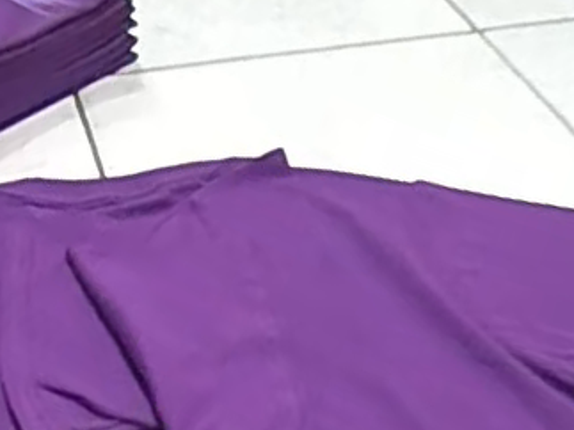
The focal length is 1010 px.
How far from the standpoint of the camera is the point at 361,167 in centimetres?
82.4

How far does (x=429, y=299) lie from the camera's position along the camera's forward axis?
0.703m

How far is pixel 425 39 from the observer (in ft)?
3.225

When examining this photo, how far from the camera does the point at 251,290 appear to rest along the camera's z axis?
27.17 inches

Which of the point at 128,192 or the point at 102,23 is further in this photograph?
the point at 102,23

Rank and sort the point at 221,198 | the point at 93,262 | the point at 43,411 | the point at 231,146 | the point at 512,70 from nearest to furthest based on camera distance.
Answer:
the point at 43,411, the point at 93,262, the point at 221,198, the point at 231,146, the point at 512,70

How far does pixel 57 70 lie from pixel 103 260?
23.2cm

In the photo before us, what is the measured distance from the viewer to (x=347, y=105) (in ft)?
2.910

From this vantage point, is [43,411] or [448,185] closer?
[43,411]

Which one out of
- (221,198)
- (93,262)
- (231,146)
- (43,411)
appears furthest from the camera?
(231,146)

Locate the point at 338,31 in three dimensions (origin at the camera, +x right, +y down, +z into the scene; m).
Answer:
(0.051, -0.182, 1.007)

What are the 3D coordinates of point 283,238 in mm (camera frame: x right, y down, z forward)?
(-3, 17, 736)

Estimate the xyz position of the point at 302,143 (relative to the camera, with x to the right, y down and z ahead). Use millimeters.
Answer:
(13, -60, 849)

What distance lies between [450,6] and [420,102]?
0.726 feet

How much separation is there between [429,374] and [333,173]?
0.209 meters

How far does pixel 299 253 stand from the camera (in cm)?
72.5

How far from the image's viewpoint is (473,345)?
672mm

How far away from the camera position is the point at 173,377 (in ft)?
2.024

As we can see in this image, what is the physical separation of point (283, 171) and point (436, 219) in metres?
0.122

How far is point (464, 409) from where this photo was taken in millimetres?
633

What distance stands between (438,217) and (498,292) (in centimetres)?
8.4

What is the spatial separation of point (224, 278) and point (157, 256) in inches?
1.99

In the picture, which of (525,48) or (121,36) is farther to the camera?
(525,48)
